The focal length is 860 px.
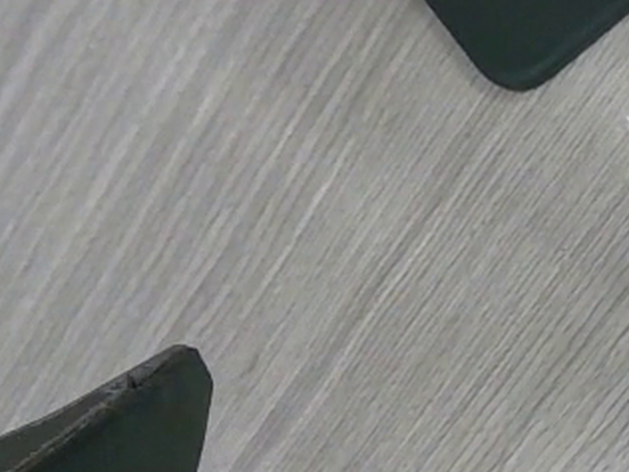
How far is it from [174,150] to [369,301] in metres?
0.086

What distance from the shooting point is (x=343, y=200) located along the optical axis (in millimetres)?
287

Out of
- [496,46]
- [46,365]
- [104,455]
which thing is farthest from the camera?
[46,365]

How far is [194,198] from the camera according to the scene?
12.10 inches

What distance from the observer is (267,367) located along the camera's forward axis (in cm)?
29.9

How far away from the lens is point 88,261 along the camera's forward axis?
324 millimetres

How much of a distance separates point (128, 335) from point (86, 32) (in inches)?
4.17

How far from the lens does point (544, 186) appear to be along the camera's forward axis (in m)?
0.261

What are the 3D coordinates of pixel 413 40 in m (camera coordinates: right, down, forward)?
(0.032, -0.062, 0.276)

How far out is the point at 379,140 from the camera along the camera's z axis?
0.281 metres

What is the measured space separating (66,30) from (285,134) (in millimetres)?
89

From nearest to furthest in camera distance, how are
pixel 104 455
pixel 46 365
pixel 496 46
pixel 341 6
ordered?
pixel 104 455 < pixel 496 46 < pixel 341 6 < pixel 46 365

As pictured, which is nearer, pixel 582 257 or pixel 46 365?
pixel 582 257

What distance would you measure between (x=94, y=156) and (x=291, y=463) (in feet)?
0.416

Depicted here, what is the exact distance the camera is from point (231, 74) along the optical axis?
0.300 metres

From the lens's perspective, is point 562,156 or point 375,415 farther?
point 375,415

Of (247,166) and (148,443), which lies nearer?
(148,443)

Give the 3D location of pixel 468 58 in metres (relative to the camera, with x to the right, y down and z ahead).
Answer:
(0.049, -0.056, 0.269)

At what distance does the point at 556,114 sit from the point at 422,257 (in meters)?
0.062

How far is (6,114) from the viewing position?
33.4 cm

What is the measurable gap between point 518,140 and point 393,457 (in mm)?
112

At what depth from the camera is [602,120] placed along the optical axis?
0.833ft

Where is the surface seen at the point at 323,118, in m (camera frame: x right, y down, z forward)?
(0.004, -0.038, 0.288)
